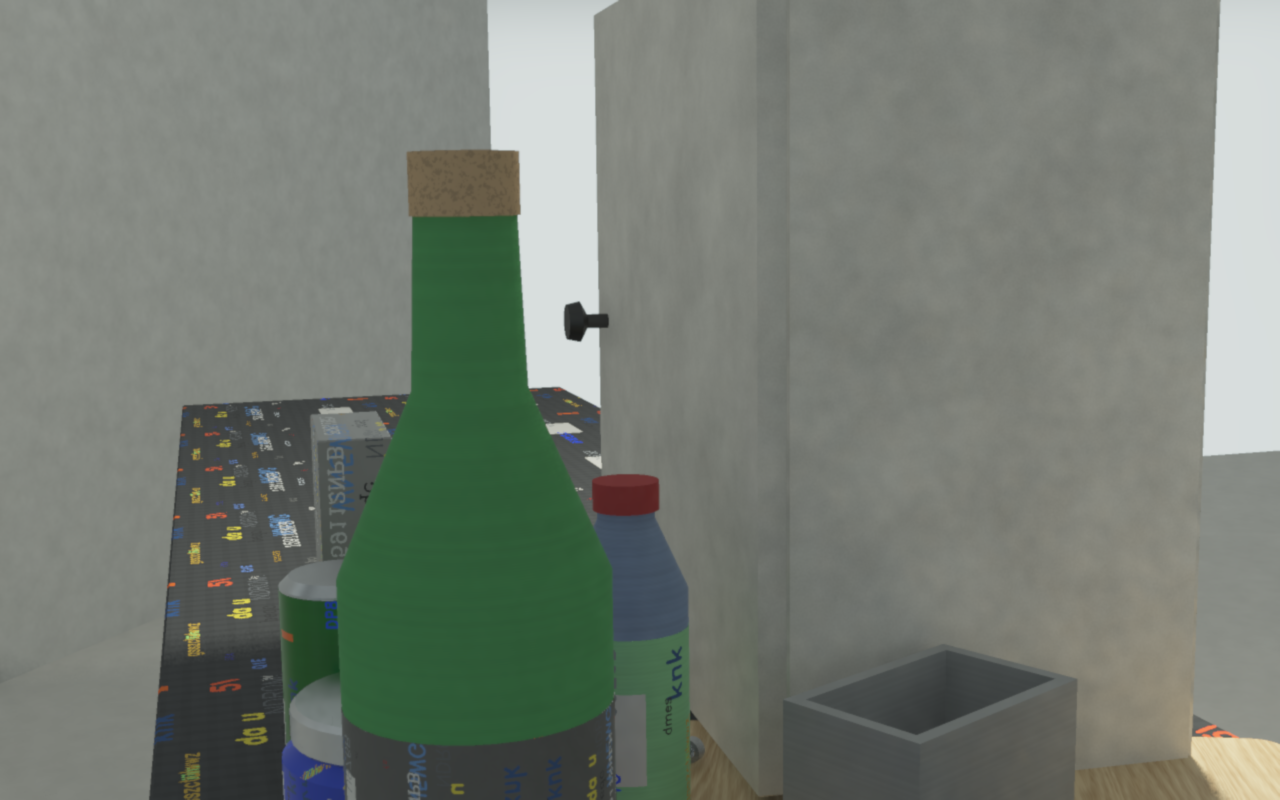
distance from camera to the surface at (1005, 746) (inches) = 24.6
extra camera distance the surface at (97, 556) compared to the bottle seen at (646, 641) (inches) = 119.2
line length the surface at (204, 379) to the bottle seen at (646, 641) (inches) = 142.0
